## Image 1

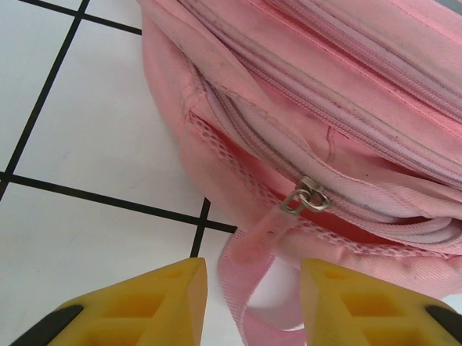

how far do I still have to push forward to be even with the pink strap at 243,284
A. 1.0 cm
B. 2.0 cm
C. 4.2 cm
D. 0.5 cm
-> C. 4.2 cm
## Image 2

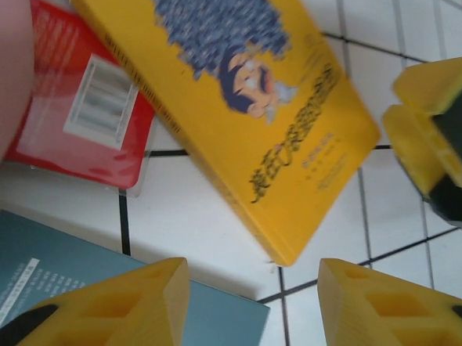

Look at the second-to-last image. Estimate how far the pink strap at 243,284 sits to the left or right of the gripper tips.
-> left: 0.4 cm
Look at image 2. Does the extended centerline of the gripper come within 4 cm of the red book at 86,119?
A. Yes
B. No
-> B. No
